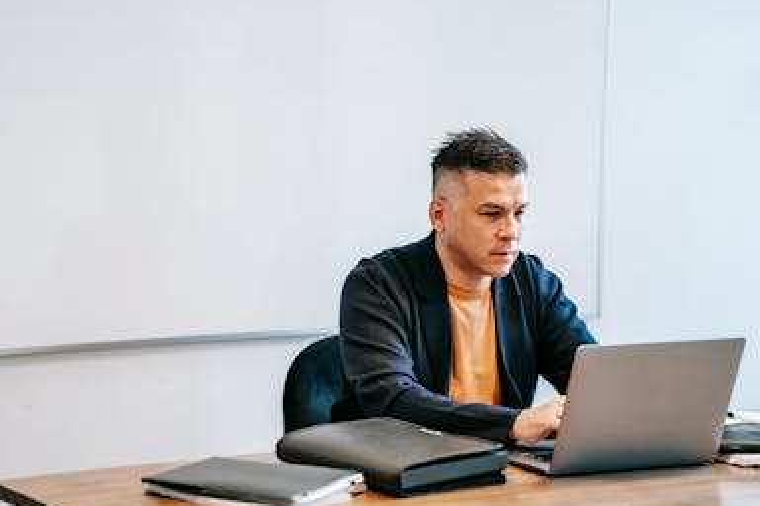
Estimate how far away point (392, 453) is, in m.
2.234
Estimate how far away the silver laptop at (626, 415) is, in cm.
233.0
